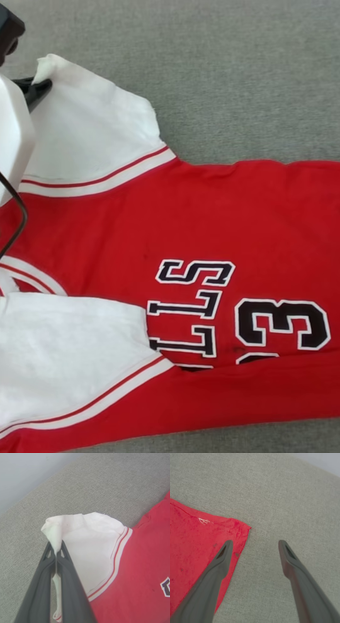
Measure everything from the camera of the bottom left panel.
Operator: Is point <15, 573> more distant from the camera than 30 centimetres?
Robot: no
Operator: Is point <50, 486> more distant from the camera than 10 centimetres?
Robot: yes
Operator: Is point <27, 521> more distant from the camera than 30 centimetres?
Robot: no
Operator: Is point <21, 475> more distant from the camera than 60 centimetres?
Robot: no
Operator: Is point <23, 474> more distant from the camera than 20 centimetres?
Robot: yes
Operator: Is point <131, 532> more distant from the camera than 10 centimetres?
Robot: yes
